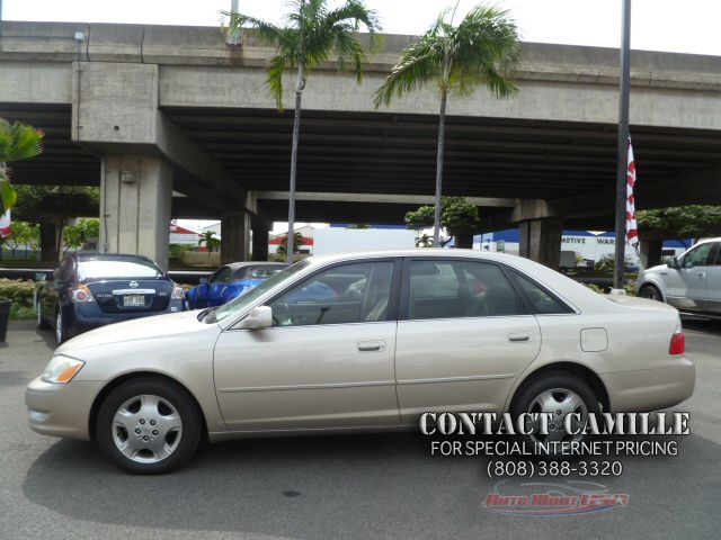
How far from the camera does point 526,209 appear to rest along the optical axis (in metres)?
37.2

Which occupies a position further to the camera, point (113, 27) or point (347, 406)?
point (113, 27)

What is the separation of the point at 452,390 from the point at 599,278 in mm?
43604

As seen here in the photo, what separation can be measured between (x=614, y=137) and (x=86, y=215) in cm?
4482

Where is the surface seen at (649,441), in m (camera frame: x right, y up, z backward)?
(2.32, -1.38, -4.88)

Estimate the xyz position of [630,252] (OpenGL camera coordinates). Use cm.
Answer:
(3166, 205, -7131)

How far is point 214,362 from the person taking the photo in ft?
13.1

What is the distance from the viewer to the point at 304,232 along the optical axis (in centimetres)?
7781

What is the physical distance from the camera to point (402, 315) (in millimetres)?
4234

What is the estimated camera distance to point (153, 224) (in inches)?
680

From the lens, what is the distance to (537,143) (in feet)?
65.4

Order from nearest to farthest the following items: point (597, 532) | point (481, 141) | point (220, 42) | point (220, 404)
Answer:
point (597, 532) < point (220, 404) < point (220, 42) < point (481, 141)

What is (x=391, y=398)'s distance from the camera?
4125 millimetres

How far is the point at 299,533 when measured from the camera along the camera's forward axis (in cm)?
331

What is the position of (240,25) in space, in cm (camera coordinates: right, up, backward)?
(-261, 533, -1322)

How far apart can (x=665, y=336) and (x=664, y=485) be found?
3.41 ft

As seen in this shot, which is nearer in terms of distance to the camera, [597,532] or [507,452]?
[597,532]

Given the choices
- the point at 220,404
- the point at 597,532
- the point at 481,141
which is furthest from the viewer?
the point at 481,141

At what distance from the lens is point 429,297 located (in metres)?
4.34

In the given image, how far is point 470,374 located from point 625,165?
870 cm

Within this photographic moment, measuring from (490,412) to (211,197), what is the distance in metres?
28.0

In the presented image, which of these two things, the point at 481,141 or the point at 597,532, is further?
the point at 481,141

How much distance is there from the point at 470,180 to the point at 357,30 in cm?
1570
